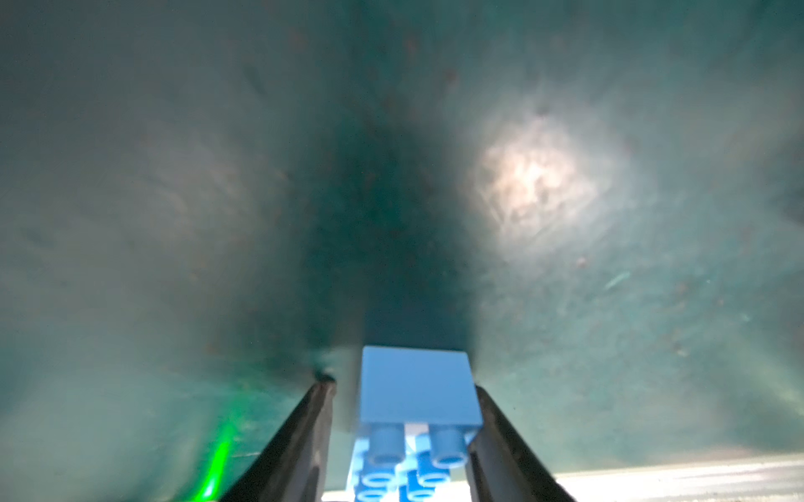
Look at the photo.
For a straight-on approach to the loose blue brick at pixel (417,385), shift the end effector 0.5 cm to the right and 2.2 cm up.
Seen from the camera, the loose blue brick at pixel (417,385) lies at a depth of 7.5 cm.
